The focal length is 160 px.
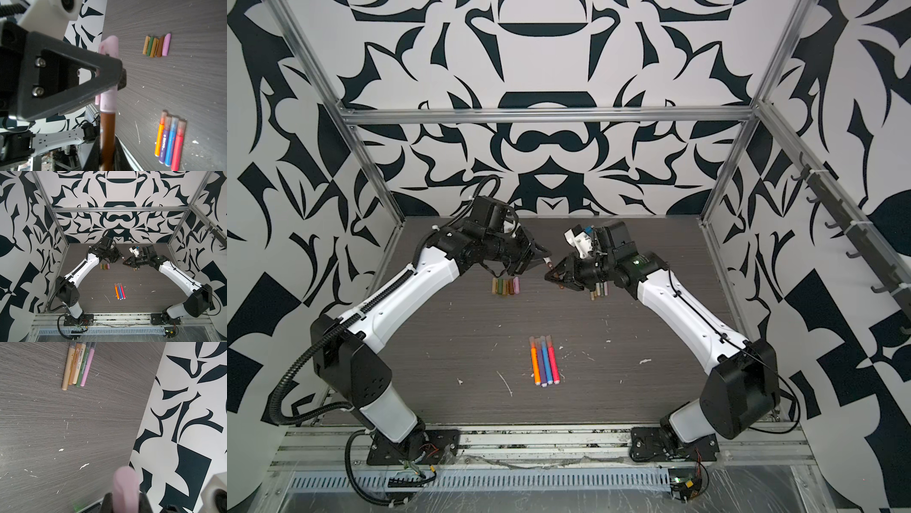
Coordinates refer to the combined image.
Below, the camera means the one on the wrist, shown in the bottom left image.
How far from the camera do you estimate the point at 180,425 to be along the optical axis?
2.137ft

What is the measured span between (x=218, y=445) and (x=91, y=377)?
1.689 feet

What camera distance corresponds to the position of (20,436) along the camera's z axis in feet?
1.01

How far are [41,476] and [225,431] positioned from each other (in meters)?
0.61

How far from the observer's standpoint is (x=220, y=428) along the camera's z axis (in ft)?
1.87

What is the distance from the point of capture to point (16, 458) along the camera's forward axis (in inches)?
12.58

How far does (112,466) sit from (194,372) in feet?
1.58

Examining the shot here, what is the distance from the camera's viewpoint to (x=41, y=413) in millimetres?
322

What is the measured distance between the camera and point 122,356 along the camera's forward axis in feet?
1.45

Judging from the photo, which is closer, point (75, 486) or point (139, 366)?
point (75, 486)

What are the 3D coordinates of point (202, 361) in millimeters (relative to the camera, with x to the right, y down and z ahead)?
(360, -251, 598)

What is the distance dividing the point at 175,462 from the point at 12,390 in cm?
61.8

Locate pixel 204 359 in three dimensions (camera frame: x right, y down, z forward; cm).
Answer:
(36.7, -25.4, 59.3)

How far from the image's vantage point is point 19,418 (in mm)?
295

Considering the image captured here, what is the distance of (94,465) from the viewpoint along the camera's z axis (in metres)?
0.53

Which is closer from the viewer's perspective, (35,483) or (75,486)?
(35,483)

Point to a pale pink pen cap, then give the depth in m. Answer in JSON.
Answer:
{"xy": [125, 486], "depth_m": 0.070}

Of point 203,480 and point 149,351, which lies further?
point 203,480
